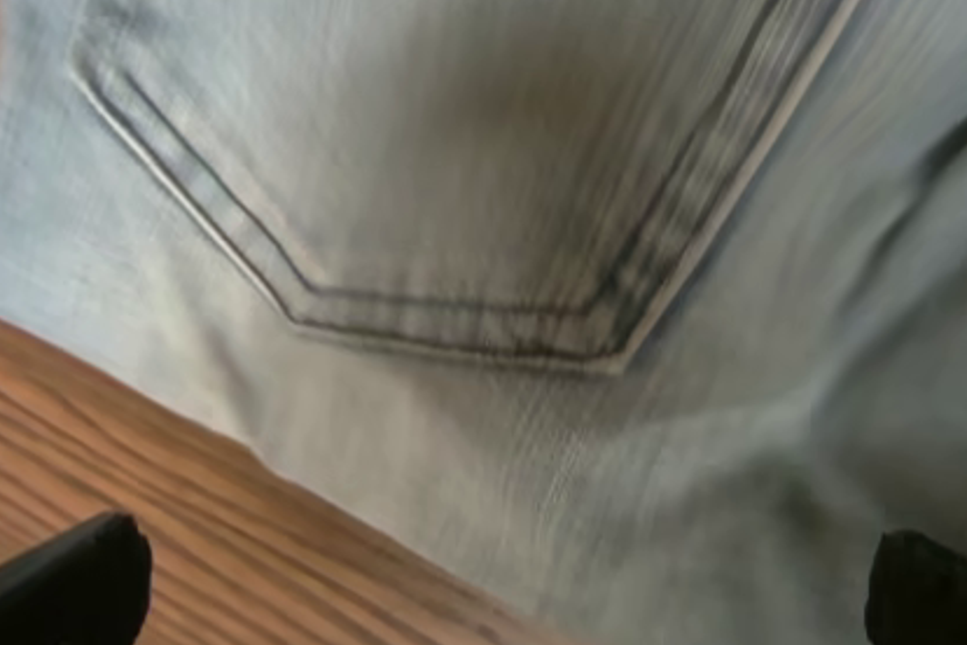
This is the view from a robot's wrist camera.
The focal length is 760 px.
| the denim side relative to gripper (left/right) | Right. |
| gripper advance to level with the denim | 6.6cm. |
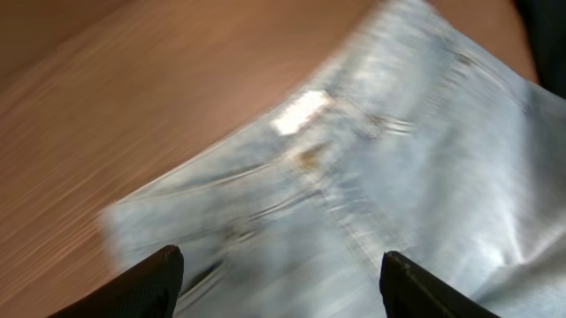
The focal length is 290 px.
| the black garment @ <551, 64> side relative to gripper (left/right) | Right. |
| gripper advance to level with the black garment @ <551, 64> | 23.1cm. |
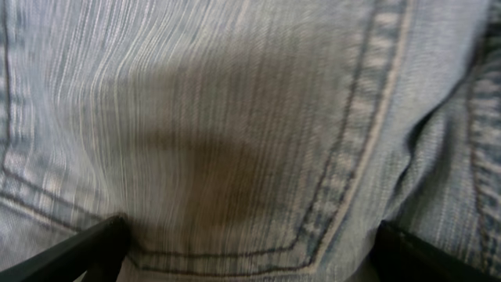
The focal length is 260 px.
| gripper advance to level with the denim @ <254, 122> | 1.8cm. |
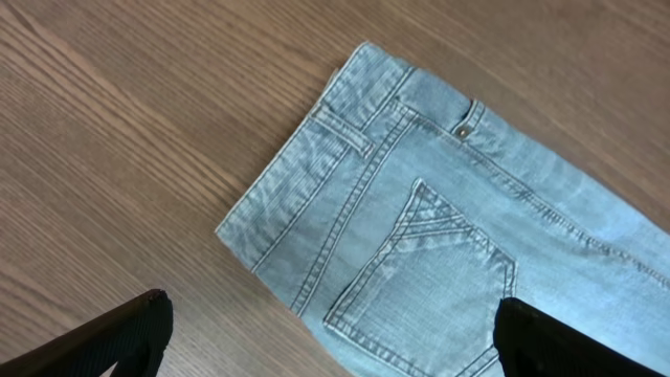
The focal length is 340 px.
| gripper advance to level with the denim | 18.0cm. |
